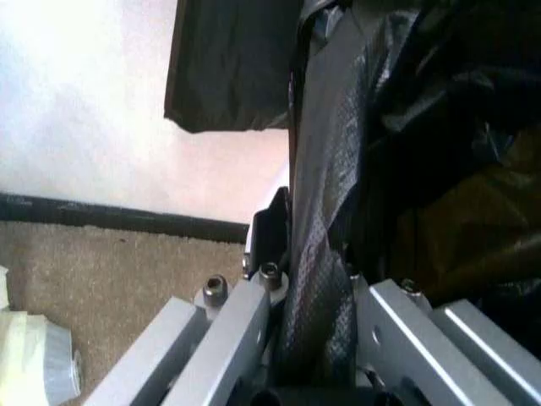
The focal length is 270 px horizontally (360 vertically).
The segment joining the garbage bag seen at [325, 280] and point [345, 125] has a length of 37 mm.
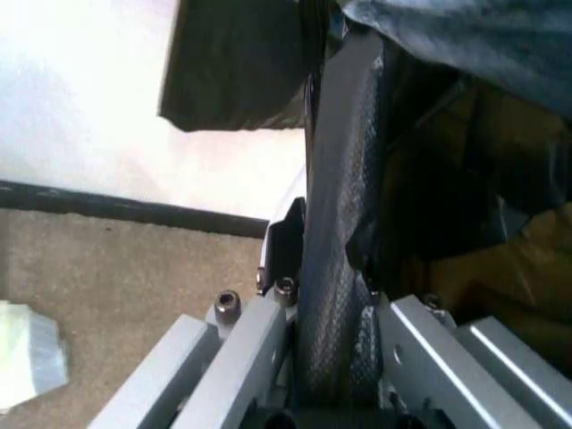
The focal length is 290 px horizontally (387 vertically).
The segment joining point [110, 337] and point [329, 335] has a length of 495 mm.
